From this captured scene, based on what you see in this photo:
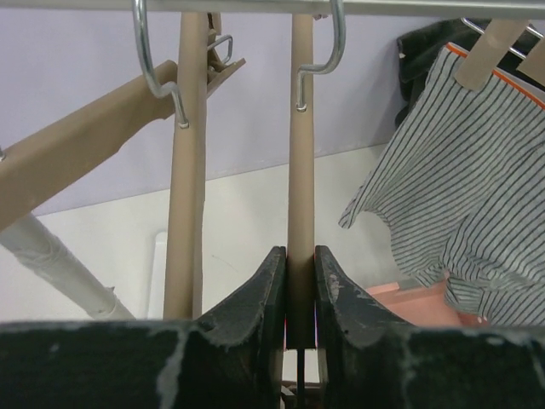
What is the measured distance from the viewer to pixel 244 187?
27.45 inches

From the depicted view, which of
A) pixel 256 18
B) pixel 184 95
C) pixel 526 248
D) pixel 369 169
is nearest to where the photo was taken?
pixel 184 95

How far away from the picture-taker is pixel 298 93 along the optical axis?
13.7cm

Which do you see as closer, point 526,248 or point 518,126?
point 518,126

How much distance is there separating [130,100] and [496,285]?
0.366m

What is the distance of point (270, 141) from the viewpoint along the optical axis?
66.0cm

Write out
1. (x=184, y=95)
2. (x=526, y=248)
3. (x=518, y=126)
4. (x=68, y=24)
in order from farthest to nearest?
(x=68, y=24) > (x=526, y=248) > (x=518, y=126) > (x=184, y=95)

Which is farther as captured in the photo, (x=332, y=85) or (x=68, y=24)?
(x=332, y=85)

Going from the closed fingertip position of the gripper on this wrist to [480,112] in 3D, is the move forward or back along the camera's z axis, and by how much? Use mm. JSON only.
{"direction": "forward", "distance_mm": 145}

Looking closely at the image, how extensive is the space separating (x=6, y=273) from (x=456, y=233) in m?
0.636

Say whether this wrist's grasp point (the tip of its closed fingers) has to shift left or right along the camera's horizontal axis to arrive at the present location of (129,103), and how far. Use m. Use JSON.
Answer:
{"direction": "left", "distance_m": 0.077}

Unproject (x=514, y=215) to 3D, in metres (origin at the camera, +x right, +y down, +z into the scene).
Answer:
(0.218, 0.010, 0.311)

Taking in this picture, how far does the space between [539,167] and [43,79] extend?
0.518 metres

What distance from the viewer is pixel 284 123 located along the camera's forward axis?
634mm

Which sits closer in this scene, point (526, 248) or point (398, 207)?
point (526, 248)

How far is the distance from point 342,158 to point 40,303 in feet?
1.871

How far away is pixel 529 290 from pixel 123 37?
0.502 metres

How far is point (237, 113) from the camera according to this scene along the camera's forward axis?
1.906 ft

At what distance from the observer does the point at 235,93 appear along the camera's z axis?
54.4cm

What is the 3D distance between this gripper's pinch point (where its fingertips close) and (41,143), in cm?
11.4

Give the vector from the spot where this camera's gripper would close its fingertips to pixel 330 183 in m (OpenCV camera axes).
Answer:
(0.104, -0.060, 0.567)

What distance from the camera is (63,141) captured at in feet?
0.529

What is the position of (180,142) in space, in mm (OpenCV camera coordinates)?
(-37, -25, 153)

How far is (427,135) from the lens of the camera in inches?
13.09

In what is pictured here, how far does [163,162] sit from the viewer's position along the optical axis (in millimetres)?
622

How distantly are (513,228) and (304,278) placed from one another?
0.279 m

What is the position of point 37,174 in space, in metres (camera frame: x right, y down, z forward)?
(-0.096, -0.012, 0.159)
